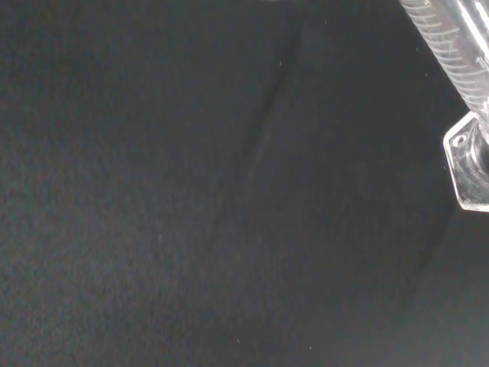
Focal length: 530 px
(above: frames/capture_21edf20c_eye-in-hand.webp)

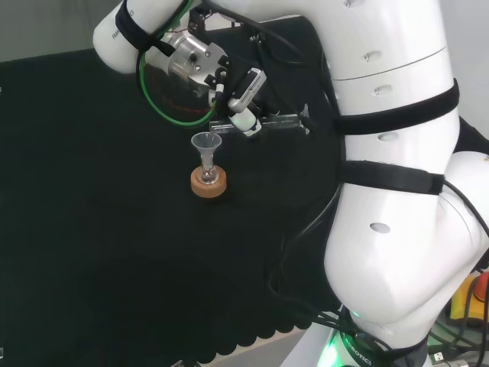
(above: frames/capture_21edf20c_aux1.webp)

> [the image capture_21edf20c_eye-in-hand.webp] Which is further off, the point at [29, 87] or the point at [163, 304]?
the point at [163, 304]
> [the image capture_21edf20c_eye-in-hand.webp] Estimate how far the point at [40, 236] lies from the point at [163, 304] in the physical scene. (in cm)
9.0 centimetres
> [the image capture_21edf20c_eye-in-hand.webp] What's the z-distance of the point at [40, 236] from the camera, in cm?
27.9 centimetres
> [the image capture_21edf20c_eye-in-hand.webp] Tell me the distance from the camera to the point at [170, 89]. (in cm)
29.3 centimetres
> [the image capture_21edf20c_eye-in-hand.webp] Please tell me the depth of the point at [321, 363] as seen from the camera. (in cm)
42.8 centimetres
